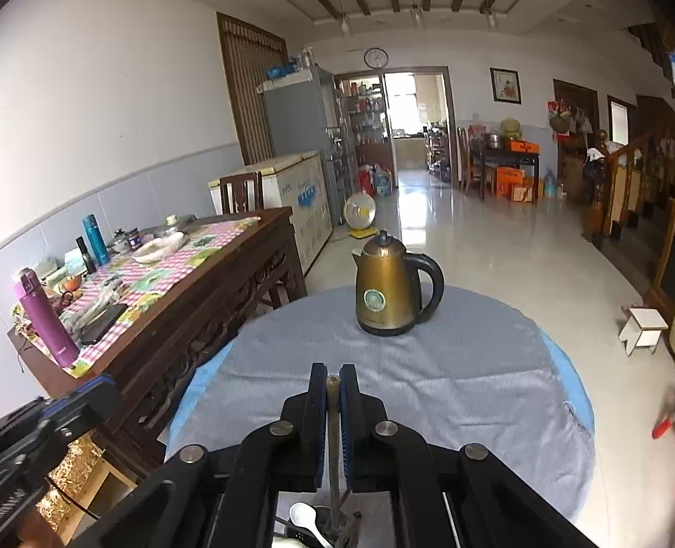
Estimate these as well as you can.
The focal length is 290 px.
Which object lies further away from the lens, pixel (519, 216) or pixel (412, 95)? Reply in plain English.
Answer:
Comparing how far pixel (519, 216) and pixel (412, 95) are from the camera, the farther is pixel (412, 95).
Range to pixel (485, 124)? Reply in plain English.
Answer:
Seen from the camera, pixel (485, 124) lies at a depth of 3.68 m.
How much distance separates the camera from pixel (223, 391)? Reply in plain English.
Answer:
From where the picture was taken, pixel (223, 391) is about 0.57 m away.
